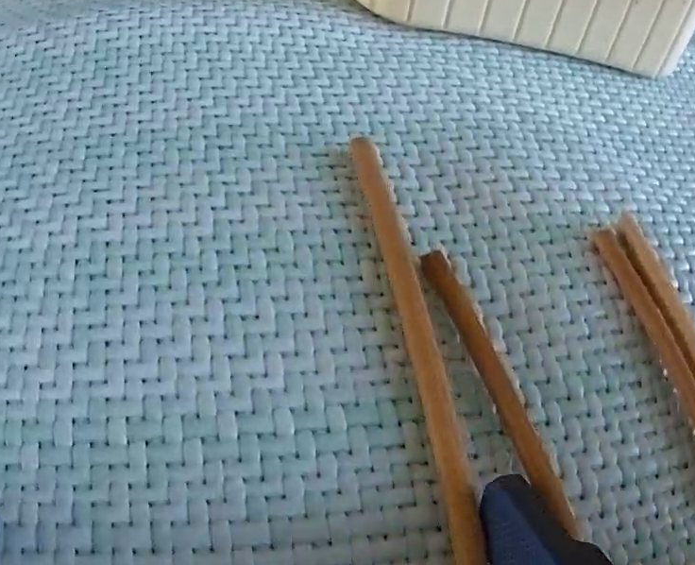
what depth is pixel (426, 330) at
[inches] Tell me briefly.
Pixel (426, 330) sits about 5.2 inches away.

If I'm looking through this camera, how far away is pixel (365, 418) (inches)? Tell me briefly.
Close to 4.8 inches.

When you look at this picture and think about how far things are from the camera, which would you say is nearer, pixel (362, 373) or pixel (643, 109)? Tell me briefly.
Pixel (362, 373) is the nearer one.

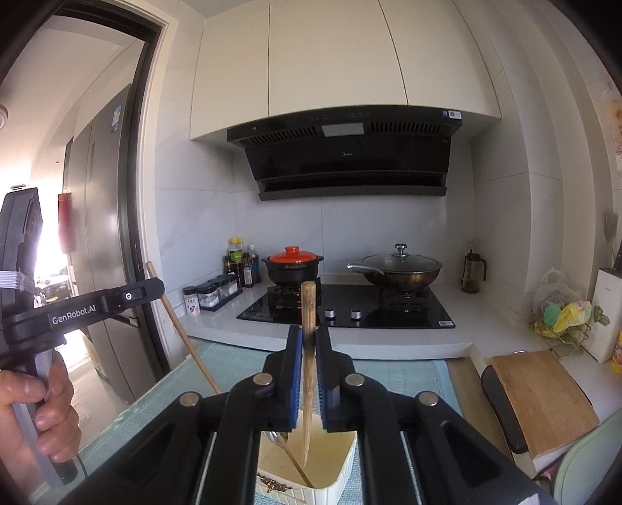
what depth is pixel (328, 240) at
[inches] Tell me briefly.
Pixel (328, 240) sits about 45.6 inches away.

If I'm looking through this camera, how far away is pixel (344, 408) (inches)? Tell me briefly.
Close to 2.7 inches.

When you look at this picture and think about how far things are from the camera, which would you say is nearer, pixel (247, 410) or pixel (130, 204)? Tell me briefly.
Pixel (247, 410) is the nearer one.

